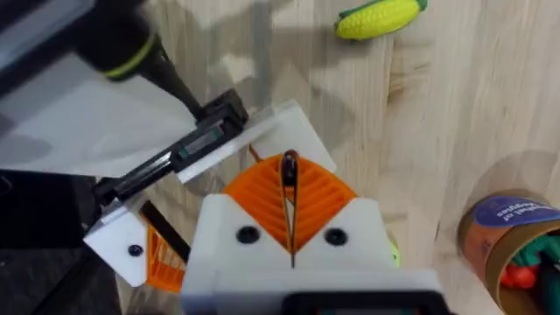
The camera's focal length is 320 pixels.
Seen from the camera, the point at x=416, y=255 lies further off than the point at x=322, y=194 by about 11.2 inches.
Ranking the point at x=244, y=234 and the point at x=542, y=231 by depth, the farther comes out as the point at x=542, y=231.
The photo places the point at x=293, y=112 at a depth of 7.6 inches.
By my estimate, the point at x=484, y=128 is 15.5 inches from the camera.
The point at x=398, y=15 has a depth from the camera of 12.5 inches.
